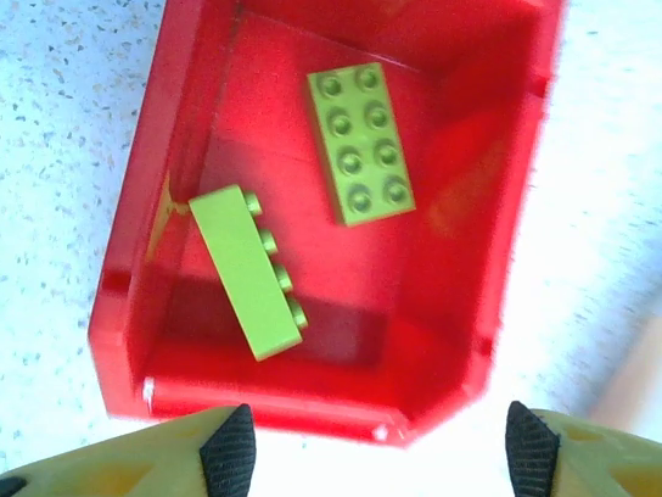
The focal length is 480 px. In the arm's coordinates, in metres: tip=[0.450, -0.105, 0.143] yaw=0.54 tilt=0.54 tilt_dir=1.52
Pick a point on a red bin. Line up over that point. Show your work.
Red bin: at (132, 221)
Going straight down, the gripper lands at: (304, 338)
Gap right in the picture ≈ -0.053 m
Gap up in the picture ≈ 0.044 m
Picture right, in the arm's axes = (cos(yaw), sin(yaw)) = (cos(0.54), sin(0.54)) = (0.858, 0.514)
Picture up, in the arm's axes = (-sin(yaw), cos(yaw)) = (-0.514, 0.858)
Move = gap right × picture right + gap up × picture up = -0.053 × (0.858, 0.514) + 0.044 × (-0.514, 0.858) = (-0.068, 0.011) m
Goal = tip + move = (0.450, -0.105) + (-0.068, 0.011) = (0.382, -0.094) m
Length of the move = √((-0.068)² + 0.011²) = 0.069 m
Lined up before the move (within 0.02 m)? 0.069 ≥ 0.02, so no
